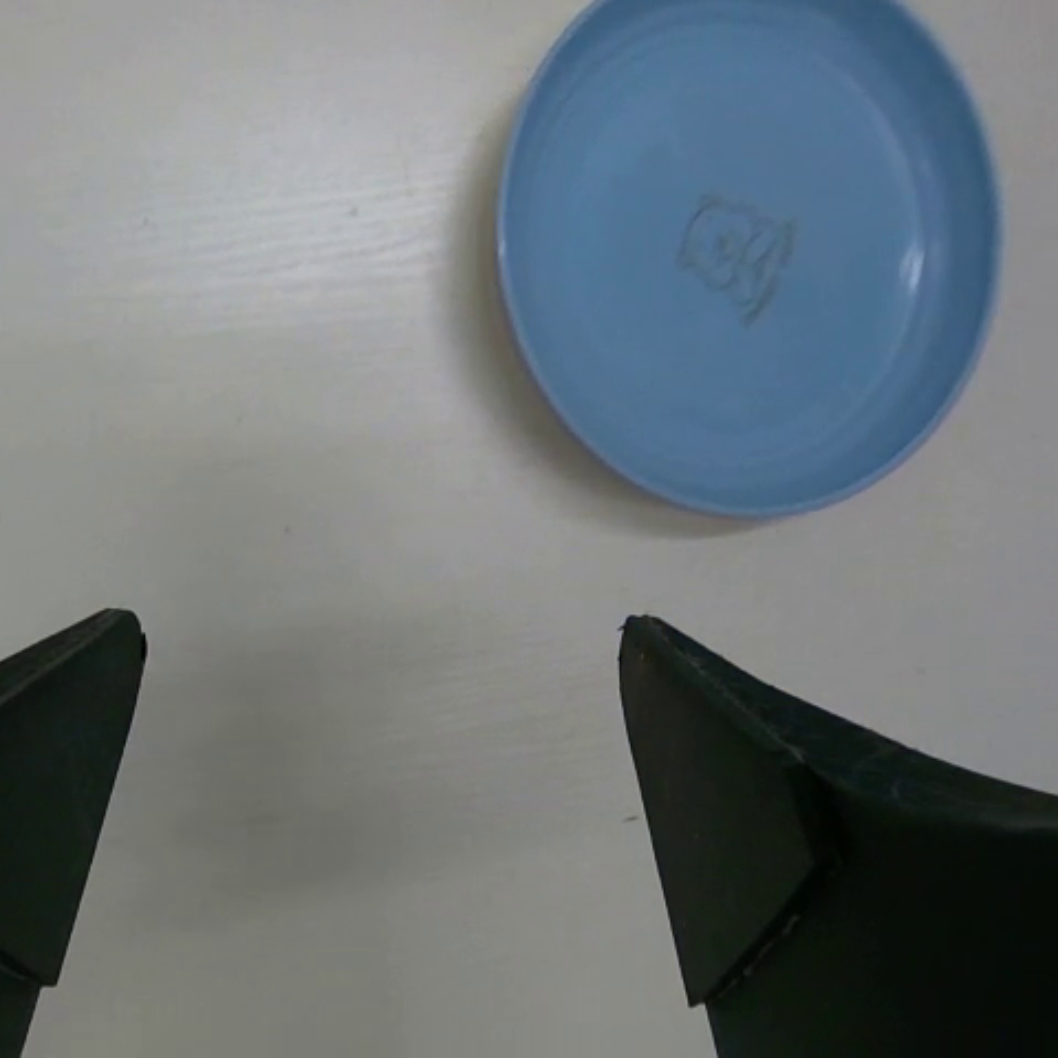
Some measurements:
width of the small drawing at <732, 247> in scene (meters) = 0.042
